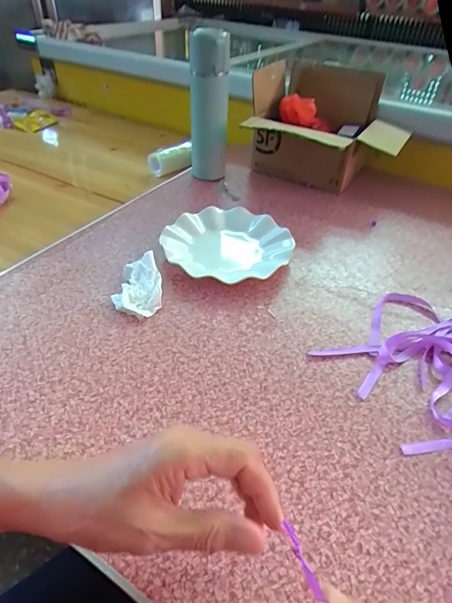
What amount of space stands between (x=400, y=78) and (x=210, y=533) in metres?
1.962

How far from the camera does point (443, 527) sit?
30.1 centimetres

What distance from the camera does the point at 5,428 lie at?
348mm

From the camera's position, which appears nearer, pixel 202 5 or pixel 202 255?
pixel 202 255

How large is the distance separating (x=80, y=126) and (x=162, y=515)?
43.27 inches

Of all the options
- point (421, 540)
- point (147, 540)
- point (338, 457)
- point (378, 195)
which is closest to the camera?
point (147, 540)

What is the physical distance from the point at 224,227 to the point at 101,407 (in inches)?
13.18

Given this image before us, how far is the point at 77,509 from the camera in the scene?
212 millimetres

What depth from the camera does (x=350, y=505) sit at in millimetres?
310

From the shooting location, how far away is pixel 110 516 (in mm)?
207

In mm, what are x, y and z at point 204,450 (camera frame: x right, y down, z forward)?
(-13, 87, 223)

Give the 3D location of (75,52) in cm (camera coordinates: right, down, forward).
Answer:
(-41.4, -68.5, 104.5)

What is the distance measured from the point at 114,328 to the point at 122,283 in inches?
2.74

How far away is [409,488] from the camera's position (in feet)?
1.057

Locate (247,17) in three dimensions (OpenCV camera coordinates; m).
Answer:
(0.097, -1.253, 1.681)

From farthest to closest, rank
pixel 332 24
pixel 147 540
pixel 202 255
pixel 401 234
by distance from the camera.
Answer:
pixel 332 24 → pixel 401 234 → pixel 202 255 → pixel 147 540

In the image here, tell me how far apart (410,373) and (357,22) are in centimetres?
175.7

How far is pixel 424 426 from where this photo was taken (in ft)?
1.203

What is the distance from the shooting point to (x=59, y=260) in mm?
538

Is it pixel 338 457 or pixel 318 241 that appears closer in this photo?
pixel 338 457

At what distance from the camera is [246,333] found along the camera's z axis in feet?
1.472

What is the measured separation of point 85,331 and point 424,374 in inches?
15.05

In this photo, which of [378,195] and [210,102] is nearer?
[210,102]
